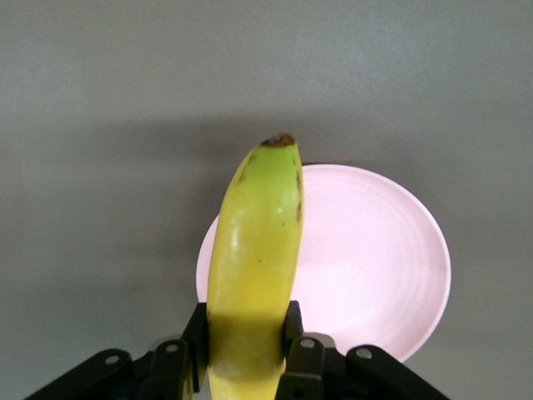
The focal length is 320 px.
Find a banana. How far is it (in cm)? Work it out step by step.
Pixel: (252, 270)
Edges: (211, 261), (294, 272)
Size in pixels = √((294 − 211)² + (272 − 261)²) = 84 px
True size ≈ 3.5 cm
Distance = focal length × true size ÷ size in pixels = 320 × 3.5 ÷ 84 = 13.3 cm
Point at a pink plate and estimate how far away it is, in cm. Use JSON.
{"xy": [375, 272], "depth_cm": 26.4}
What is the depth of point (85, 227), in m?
0.273
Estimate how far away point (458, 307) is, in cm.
27.7
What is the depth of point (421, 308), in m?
0.259
